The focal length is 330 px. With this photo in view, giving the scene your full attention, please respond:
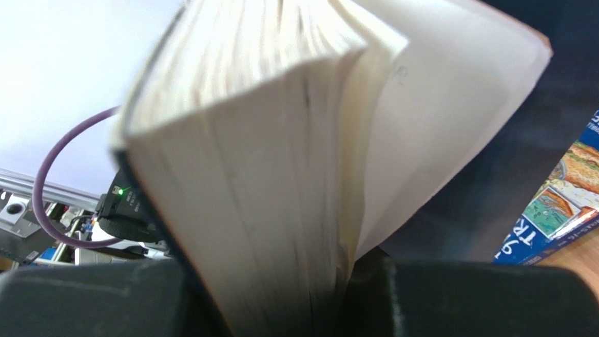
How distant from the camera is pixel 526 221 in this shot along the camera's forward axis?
1.100 ft

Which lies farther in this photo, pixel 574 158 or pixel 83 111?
pixel 83 111

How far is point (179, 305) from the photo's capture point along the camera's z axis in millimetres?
32

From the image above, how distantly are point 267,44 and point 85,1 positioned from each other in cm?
70.3

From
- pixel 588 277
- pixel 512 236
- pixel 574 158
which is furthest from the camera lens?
pixel 512 236

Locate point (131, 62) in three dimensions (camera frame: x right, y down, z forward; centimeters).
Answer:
(-32.9, -20.7, 65.0)

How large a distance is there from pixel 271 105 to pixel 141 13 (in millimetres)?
682

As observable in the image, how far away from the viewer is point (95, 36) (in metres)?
0.616

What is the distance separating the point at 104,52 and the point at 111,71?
38mm

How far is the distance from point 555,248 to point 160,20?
68.8 cm

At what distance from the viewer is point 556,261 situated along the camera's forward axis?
1.052 feet

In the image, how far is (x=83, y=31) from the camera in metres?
0.608

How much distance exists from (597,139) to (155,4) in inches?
26.65

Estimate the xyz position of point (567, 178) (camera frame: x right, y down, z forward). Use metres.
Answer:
(0.263, 0.010, 0.316)

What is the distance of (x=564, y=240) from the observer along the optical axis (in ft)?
1.016

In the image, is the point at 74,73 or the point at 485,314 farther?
the point at 74,73

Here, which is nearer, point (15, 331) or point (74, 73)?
point (15, 331)

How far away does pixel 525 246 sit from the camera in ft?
1.078

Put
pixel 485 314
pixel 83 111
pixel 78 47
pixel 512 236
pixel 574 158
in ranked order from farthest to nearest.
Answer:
1. pixel 83 111
2. pixel 78 47
3. pixel 512 236
4. pixel 574 158
5. pixel 485 314

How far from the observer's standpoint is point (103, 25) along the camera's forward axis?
608 millimetres

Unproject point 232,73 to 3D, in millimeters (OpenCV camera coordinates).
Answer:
(-10, -15, 51)

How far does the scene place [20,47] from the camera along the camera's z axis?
609 mm

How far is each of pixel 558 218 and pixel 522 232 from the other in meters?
0.036
